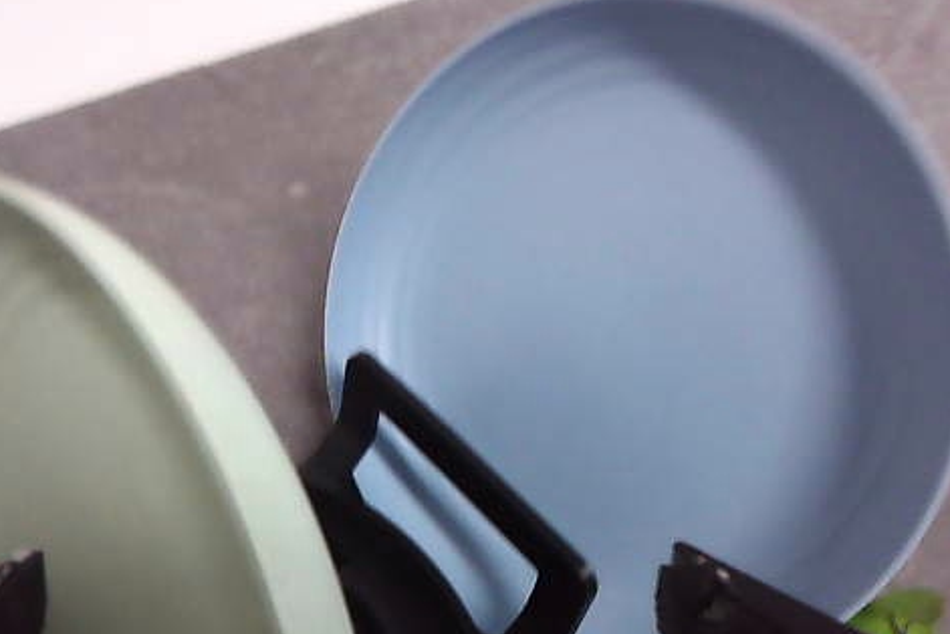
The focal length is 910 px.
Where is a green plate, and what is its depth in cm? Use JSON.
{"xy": [91, 523], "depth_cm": 19.1}
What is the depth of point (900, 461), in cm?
22.0
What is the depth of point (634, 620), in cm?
27.2
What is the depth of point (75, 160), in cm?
50.5
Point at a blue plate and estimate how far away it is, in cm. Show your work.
Location: (666, 311)
Endpoints: (445, 63), (891, 577)
Apparent span = sqrt((891 - 445)^2 + (577 - 63)^2) = 681 px
Actual span: about 19.3 cm
Distance = focal length * actual span / apparent span = 910 * 19.3 / 681 = 25.8 cm
